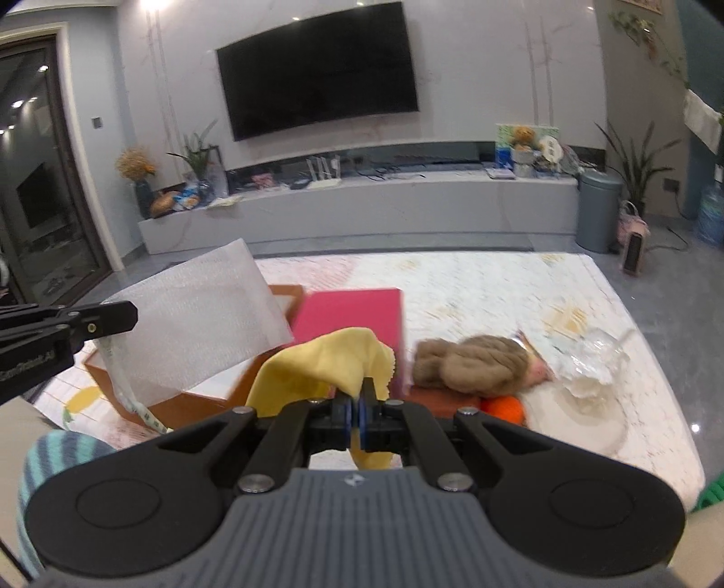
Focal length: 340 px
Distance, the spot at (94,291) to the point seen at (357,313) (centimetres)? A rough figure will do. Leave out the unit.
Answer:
282
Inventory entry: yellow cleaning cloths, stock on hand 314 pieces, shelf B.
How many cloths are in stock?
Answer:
There are 314 pieces in stock.
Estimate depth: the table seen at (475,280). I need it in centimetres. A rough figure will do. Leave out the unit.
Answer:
63
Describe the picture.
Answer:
A robot gripper reaches over a cluttered table with a patterned cover in a living room, with a television on the far wall.
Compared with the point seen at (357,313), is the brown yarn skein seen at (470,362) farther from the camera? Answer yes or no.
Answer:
no
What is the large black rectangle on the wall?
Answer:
Television
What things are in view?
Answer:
Table, cloths, boxes, television, plants, bin, gripper
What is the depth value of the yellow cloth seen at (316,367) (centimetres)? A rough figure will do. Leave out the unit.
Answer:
12
